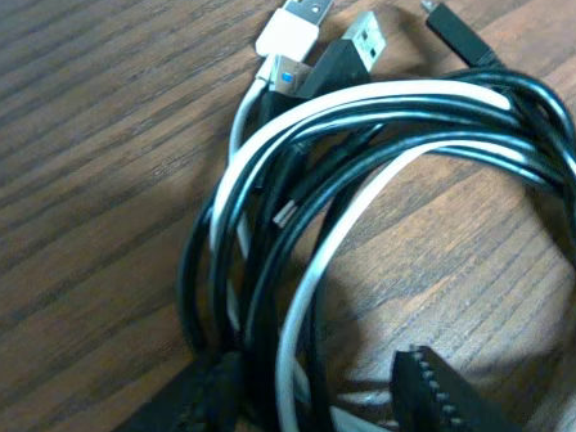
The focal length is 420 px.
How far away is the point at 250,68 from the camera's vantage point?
4.87 inches

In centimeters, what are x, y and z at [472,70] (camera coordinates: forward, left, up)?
(10.5, -4.8, 3.8)

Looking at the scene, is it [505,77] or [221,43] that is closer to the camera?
[505,77]

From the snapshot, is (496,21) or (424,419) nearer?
(424,419)

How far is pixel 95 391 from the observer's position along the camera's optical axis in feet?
0.34

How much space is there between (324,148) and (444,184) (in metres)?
0.04

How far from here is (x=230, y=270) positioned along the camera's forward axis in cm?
11.0

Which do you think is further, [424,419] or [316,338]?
[316,338]

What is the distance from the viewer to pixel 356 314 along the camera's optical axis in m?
0.11

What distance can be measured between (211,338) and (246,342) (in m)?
0.01

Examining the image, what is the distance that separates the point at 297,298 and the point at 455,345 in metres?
0.05

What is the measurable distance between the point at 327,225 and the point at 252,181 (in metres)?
0.02

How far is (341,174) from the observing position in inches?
4.06

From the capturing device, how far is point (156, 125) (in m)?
0.12

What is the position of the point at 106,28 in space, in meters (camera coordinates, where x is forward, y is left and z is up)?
(0.122, 0.051, 0.052)

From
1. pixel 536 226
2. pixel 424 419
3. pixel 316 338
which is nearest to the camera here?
pixel 424 419

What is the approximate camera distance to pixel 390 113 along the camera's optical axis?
103mm

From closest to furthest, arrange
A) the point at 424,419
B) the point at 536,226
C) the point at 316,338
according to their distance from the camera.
the point at 424,419
the point at 316,338
the point at 536,226

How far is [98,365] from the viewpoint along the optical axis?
104mm

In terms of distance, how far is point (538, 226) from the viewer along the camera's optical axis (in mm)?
123

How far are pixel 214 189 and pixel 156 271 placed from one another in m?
0.03

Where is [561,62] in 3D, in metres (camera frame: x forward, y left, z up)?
(0.136, -0.094, 0.053)
